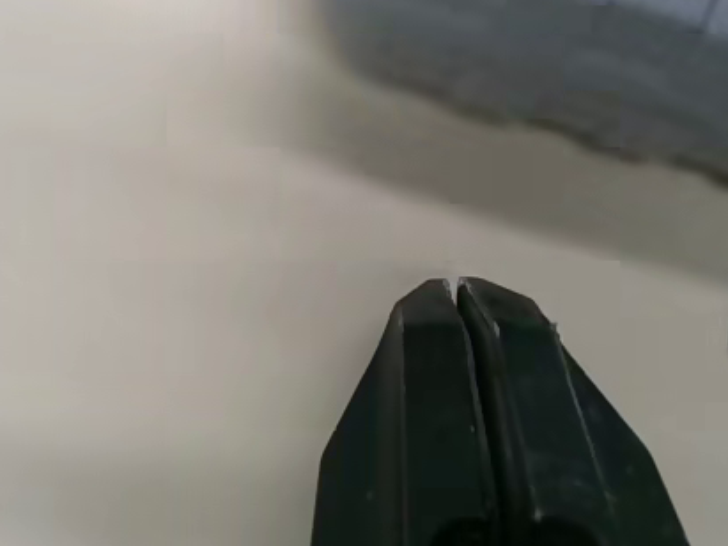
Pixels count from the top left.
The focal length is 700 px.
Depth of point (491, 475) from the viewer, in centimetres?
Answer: 6.1 centimetres
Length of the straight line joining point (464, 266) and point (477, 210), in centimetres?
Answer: 0.9 centimetres
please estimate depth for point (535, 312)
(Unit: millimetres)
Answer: 80 millimetres
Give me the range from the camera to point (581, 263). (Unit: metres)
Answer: 0.109 metres
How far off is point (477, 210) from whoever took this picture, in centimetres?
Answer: 10.8 centimetres
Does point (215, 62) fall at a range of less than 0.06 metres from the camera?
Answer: no
